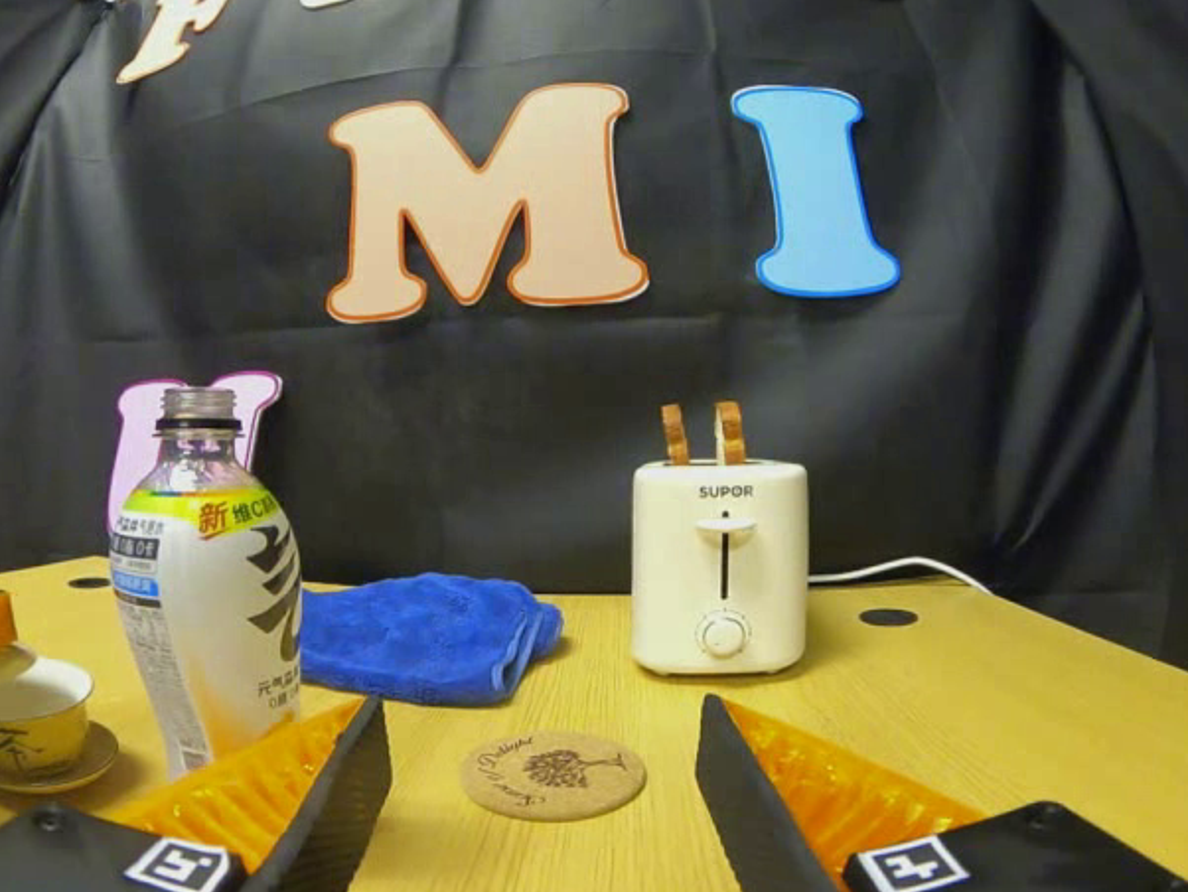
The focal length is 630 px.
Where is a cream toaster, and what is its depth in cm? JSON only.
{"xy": [719, 563], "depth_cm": 42.1}
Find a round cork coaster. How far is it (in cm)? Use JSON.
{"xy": [553, 774], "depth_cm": 29.3}
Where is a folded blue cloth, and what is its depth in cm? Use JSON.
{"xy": [425, 636], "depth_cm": 46.0}
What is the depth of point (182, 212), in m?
0.794
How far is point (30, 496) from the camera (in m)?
0.783
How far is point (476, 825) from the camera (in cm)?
24.4
